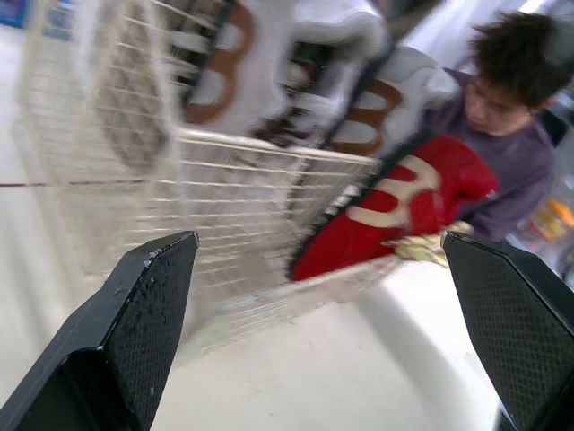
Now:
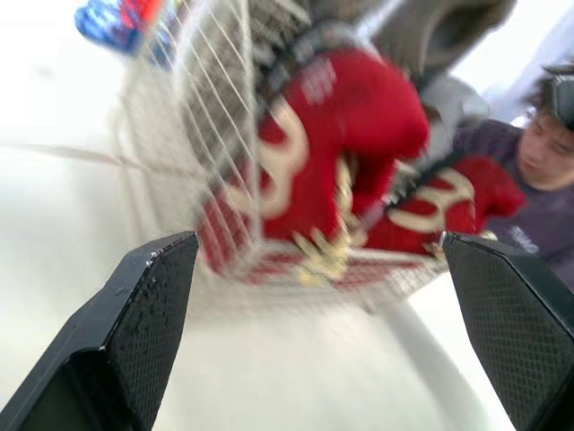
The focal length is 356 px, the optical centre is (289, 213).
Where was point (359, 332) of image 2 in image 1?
[328, 326]
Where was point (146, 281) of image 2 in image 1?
on the gripper
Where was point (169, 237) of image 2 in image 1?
on the gripper
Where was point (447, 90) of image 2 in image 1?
[405, 65]
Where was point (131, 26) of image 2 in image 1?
out of view
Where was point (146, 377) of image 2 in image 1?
on the gripper
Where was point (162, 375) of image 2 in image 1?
on the gripper
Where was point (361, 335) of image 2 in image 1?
[331, 328]
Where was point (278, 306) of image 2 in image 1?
[240, 320]
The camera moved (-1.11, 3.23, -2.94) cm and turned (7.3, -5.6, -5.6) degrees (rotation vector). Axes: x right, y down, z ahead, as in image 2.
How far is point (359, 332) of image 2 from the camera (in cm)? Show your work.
In image 1: (328, 326)
Lens distortion: small
Without the rotation = (328, 326) rotated by (-7.3, 5.6, 5.6) degrees = (352, 386)
Shift in y = 386 - 332 = 54 px
Pixels from centre = 386 - 213 = 173 px
Depth = (focal length * move down - pixels from centre * move ahead) / shift = (356 * 3.23 - 173 * (-2.94)) / 54 = (1149.88 - (-508.62)) / 54 = 1658.5 / 54 = 30.7 cm
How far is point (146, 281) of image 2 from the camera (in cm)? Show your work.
In image 1: it moves with the camera, so can't triangulate
Depth ~ 6.8 cm
